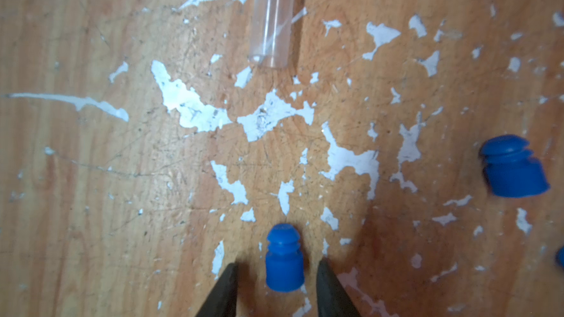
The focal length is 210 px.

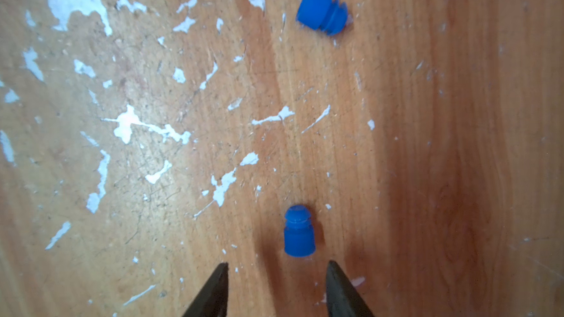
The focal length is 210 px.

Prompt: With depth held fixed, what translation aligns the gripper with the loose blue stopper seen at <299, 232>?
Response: Right: 10 mm, up: 5 mm.

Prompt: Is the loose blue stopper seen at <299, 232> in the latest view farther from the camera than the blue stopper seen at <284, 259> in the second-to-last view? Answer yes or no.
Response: Yes.

